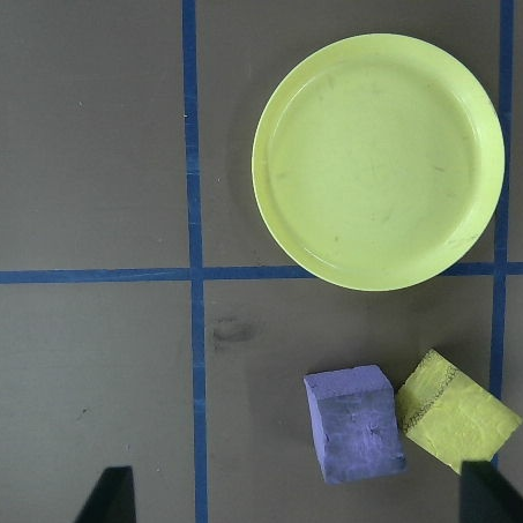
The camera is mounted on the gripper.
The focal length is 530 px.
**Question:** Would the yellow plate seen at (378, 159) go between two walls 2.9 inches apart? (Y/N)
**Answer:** N

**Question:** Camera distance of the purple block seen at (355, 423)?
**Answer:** 14.5 inches

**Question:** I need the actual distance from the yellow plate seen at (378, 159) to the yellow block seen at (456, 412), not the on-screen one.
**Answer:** 7.5 inches

